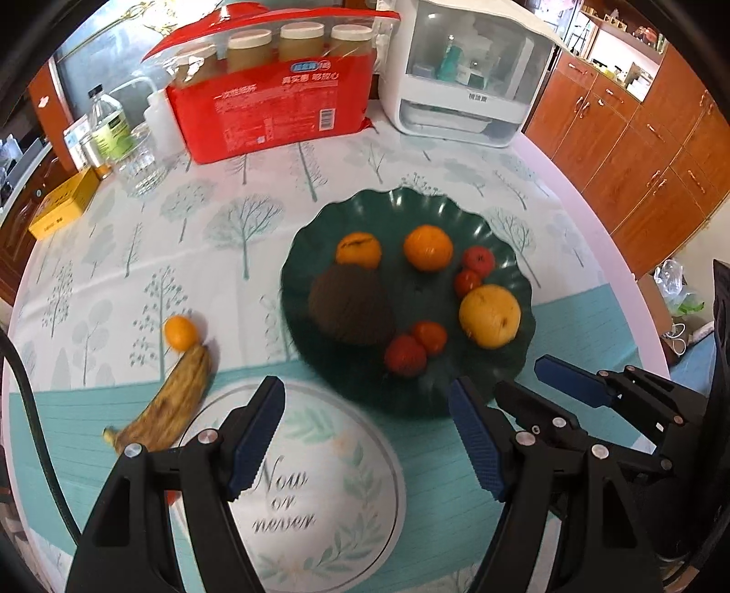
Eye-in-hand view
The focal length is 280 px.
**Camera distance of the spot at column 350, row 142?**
Approximately 377 mm.

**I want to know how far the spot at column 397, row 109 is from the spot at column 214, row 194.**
Approximately 297 mm.

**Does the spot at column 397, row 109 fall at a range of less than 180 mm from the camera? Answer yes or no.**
No.

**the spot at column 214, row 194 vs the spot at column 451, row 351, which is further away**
The spot at column 214, row 194.

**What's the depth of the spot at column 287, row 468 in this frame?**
Approximately 190 mm.

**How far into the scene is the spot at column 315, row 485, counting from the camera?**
Approximately 186 mm.

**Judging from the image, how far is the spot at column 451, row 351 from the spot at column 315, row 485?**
Approximately 161 mm.

